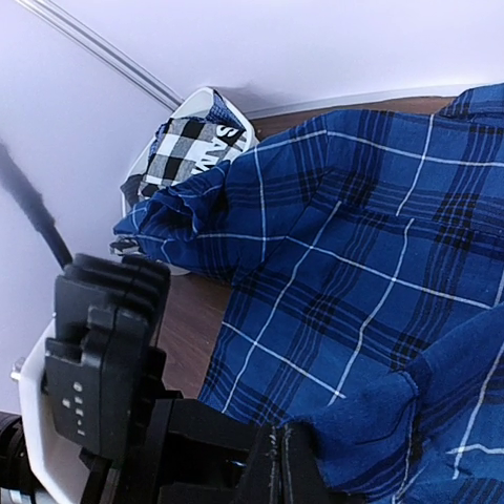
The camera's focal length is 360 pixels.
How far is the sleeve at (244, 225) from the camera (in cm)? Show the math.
Real span ~ 12.4 cm
Edges: (216, 166), (262, 261)
Span in the image = sqrt((262 - 216)**2 + (261 - 166)**2) = 106 px
Depth = focal length * real span / span in the image = 360 * 12.4 / 106 = 42.1 cm
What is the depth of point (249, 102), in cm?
63.5
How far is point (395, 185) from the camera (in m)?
0.362
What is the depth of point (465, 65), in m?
0.340
